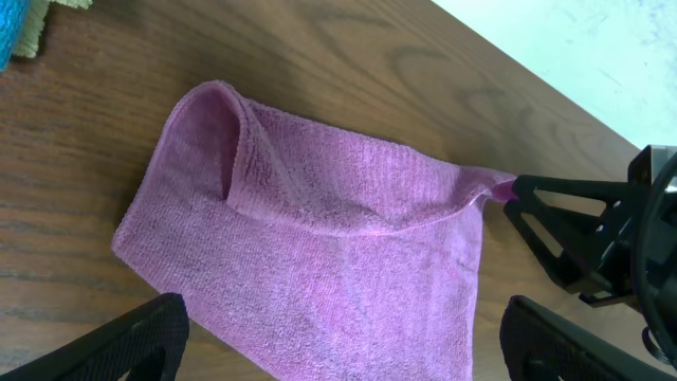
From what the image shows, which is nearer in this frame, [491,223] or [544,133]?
[491,223]

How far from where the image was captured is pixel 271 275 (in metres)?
0.213

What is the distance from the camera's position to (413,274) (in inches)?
11.40

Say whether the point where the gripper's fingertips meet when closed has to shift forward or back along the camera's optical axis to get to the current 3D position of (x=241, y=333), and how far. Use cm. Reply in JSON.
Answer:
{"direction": "forward", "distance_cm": 9.8}

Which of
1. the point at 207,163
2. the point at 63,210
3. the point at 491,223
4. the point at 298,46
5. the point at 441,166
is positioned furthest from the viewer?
the point at 491,223

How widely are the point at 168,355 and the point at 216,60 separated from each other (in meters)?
0.191

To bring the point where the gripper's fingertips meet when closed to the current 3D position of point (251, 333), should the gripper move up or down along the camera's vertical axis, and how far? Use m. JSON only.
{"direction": "down", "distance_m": 0.048}

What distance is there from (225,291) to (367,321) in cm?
11.1

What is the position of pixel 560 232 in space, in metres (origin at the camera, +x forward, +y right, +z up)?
(0.237, 0.152, -0.028)

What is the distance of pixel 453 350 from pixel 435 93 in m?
0.250

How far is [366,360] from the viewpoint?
24.5 cm

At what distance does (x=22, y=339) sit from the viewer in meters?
0.149

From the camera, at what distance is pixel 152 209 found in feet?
0.576

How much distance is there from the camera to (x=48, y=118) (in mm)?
168

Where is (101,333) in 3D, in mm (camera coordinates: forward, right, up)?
(69, -49, -29)

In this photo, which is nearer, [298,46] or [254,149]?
[254,149]

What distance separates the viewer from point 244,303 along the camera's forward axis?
198 mm

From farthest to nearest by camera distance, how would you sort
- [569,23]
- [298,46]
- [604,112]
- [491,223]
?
1. [604,112]
2. [569,23]
3. [491,223]
4. [298,46]

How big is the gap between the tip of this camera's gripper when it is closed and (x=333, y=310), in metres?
0.148

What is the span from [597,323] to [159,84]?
2.026 ft

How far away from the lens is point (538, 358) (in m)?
0.078

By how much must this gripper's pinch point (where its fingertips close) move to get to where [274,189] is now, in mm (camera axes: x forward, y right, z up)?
(98, -37, 35)

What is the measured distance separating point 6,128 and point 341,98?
203 mm

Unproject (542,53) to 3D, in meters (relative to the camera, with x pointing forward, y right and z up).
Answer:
(0.496, 0.293, 0.201)

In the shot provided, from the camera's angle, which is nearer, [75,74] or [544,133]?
[75,74]

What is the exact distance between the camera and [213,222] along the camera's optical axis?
0.641 feet

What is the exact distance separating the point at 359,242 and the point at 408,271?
0.059 metres
